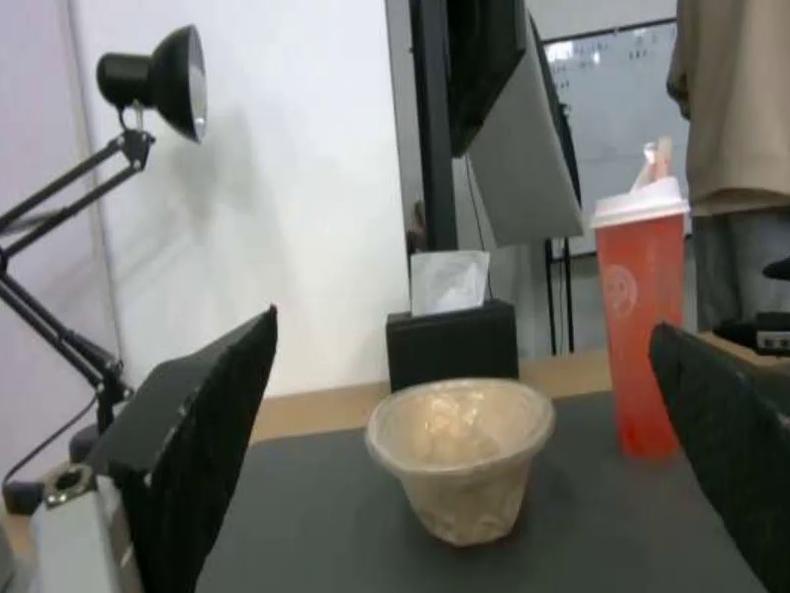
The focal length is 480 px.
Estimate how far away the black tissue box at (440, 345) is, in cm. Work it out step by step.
Real size ≈ 19.5 cm
Opposite edges: (388, 351), (516, 337)
Apparent size = √((516 - 388)² + (351 - 337)²) = 129 px
Depth = focal length × real size / apparent size = 480 × 19.5 / 129 = 72.6 cm
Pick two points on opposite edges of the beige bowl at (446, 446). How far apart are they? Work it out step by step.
Real size ≈ 13.9 cm
Opposite edges: (372, 416), (526, 479)
Apparent size = √((526 - 372)² + (479 - 416)²) = 166 px
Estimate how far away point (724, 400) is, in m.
0.097
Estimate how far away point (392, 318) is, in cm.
79.6
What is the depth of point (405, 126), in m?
2.840
